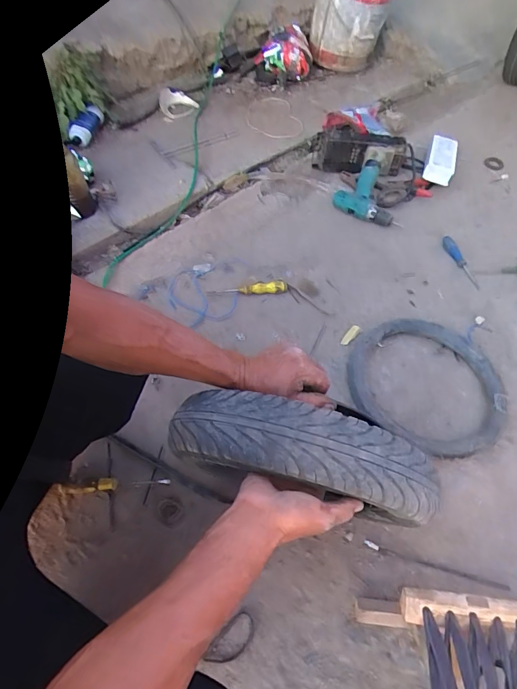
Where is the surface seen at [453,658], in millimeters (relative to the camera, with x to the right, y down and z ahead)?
(197, 317, 412)

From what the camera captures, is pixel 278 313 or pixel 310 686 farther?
pixel 278 313

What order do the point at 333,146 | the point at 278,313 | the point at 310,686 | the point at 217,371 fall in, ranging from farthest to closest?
1. the point at 333,146
2. the point at 278,313
3. the point at 310,686
4. the point at 217,371

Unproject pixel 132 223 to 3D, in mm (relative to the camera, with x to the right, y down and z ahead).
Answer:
(-376, -362, 1221)

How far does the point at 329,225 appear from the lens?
1226 millimetres

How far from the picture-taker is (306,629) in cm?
66.3

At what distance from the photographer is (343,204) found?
4.052 ft

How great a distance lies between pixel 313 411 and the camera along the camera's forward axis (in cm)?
45.2

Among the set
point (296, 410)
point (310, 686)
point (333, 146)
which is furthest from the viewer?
point (333, 146)

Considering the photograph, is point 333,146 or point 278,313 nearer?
point 278,313

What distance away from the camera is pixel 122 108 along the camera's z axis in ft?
4.950

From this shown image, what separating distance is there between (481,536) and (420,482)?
0.398m

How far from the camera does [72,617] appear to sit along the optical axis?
46.7cm

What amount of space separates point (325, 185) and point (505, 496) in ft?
3.270

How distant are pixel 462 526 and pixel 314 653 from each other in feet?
1.109

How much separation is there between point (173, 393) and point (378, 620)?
56.2 cm

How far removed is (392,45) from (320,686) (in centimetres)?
225.2

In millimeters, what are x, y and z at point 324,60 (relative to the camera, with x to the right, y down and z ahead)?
(283, -1219, 1753)

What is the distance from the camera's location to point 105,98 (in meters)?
1.478

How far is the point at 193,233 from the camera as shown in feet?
3.889

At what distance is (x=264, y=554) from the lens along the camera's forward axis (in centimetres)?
39.7

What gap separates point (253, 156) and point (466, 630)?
4.661 ft

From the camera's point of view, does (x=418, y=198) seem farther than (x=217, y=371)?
Yes
